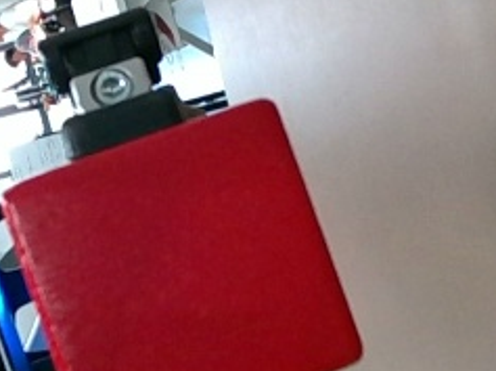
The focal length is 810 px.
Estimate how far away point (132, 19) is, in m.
0.251
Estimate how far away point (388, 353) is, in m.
0.864
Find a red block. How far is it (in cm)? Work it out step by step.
Pixel: (181, 273)
Edge pixels: (45, 327), (319, 230)
Apparent size = sqrt((319 - 45)^2 + (327 - 230)^2) = 291 px
True size ≈ 5.7 cm
Depth = focal length * true size / apparent size = 810 * 5.7 / 291 = 15.9 cm
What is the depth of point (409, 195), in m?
0.715
